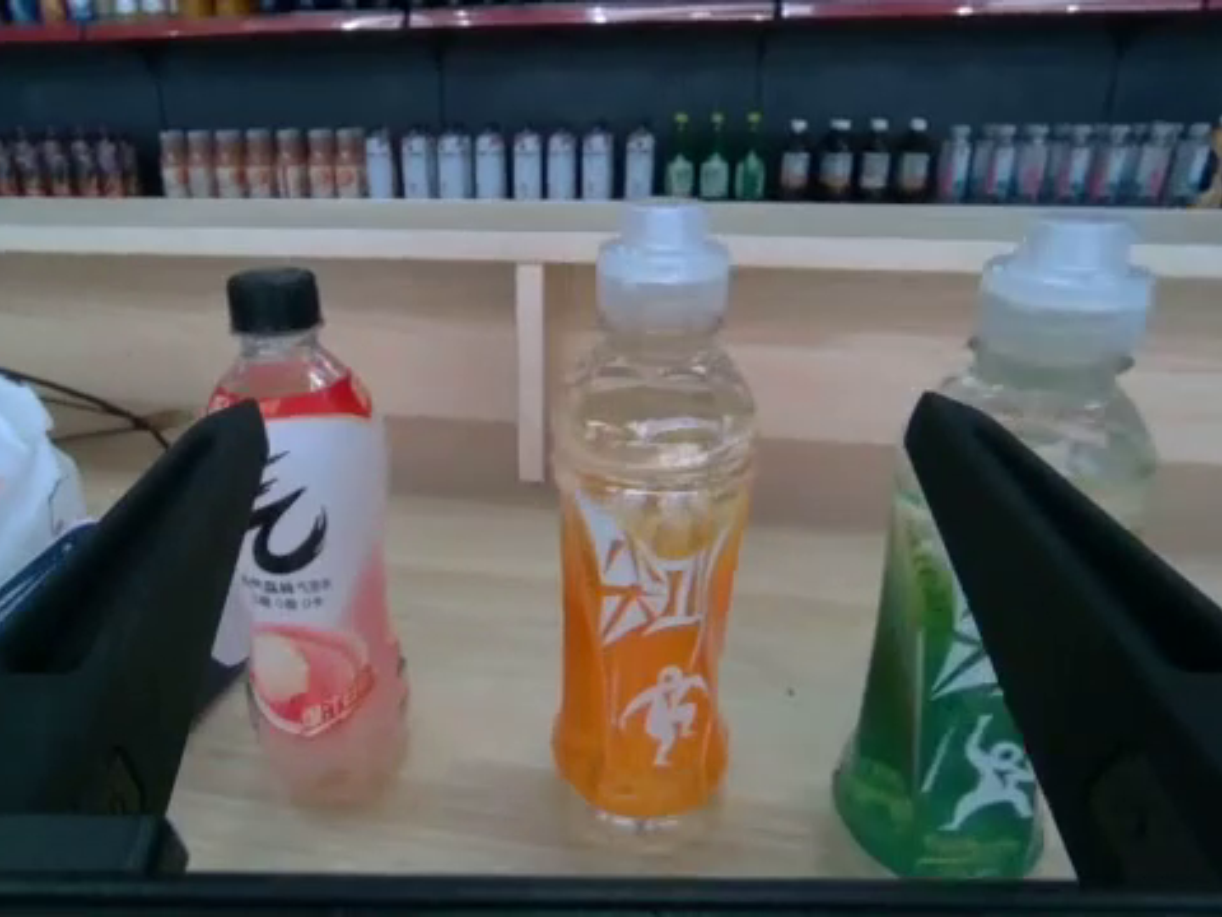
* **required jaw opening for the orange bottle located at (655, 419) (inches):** 2.2
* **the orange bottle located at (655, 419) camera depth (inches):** 9.8
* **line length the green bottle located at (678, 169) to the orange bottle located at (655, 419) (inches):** 72.8
